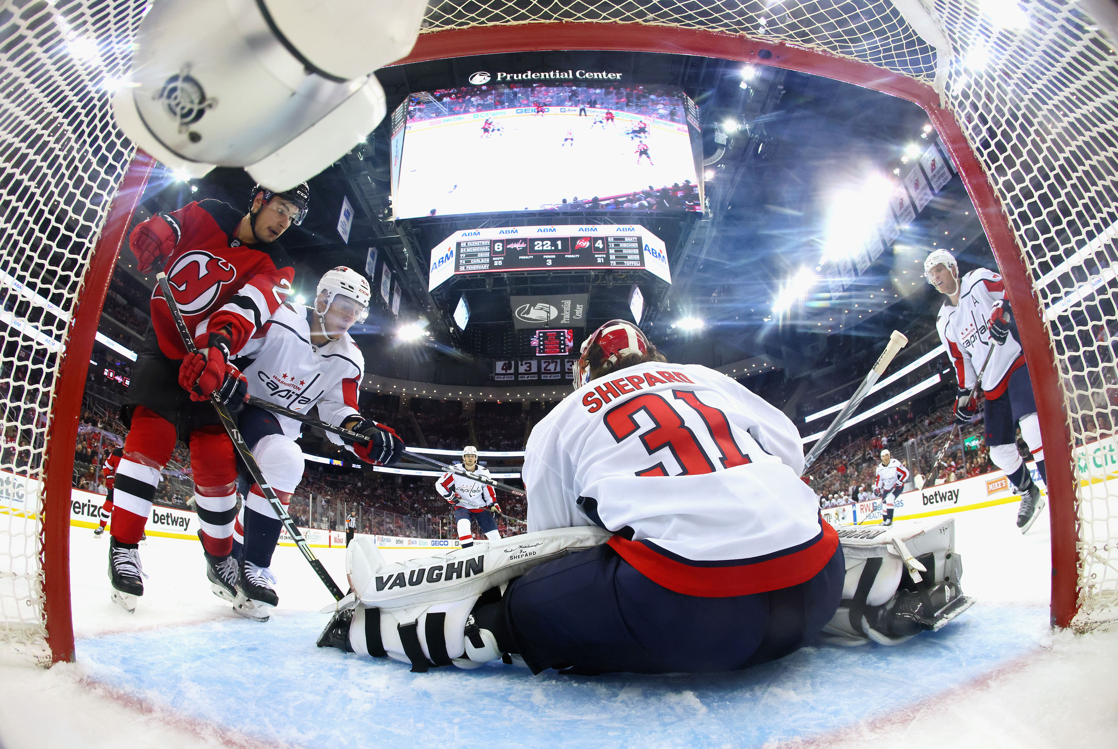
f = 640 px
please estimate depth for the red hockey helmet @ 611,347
Roughly 181.4 centimeters.
